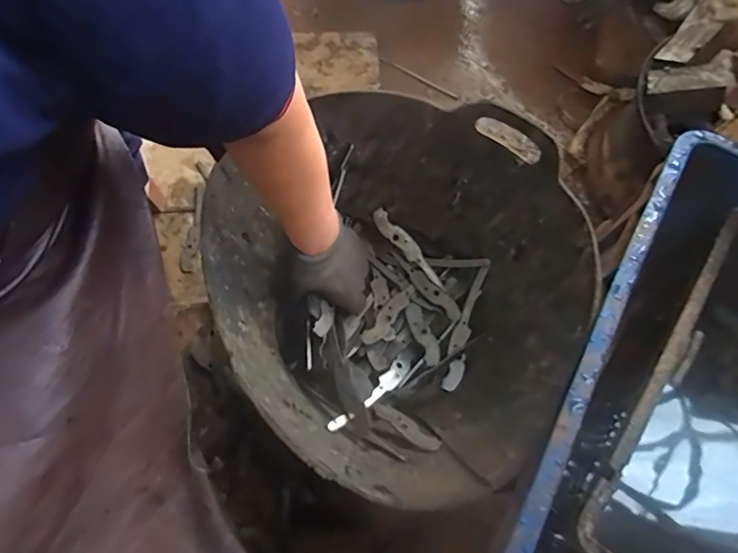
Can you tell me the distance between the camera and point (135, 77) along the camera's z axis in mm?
192

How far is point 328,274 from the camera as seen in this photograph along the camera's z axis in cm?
55.5

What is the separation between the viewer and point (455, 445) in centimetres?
51.3

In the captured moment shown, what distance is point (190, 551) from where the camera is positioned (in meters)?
0.396

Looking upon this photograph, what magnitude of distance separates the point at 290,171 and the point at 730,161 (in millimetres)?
548

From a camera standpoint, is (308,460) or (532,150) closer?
(308,460)

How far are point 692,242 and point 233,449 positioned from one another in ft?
2.243

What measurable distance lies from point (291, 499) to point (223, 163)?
0.492 meters

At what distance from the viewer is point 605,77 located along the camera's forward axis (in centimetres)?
104.3

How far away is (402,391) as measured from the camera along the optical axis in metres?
0.610

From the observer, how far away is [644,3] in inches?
41.66

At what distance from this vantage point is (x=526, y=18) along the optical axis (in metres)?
1.170

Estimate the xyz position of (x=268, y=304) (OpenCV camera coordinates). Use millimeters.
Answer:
(-129, 36, 617)

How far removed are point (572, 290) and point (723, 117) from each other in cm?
49.9

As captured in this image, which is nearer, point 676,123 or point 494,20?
point 676,123

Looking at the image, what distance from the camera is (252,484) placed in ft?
2.334

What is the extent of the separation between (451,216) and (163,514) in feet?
1.566

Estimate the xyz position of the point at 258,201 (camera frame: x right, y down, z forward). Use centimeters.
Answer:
(-13.0, -8.8, 56.1)

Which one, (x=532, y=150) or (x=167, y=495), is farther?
(x=532, y=150)

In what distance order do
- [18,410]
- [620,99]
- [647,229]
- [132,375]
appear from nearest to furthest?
[18,410]
[132,375]
[647,229]
[620,99]

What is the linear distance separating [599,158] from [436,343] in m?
0.544

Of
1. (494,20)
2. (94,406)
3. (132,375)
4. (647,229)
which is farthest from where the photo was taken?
(494,20)

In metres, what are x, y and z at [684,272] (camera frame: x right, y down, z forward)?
(0.381, -0.006, 0.614)
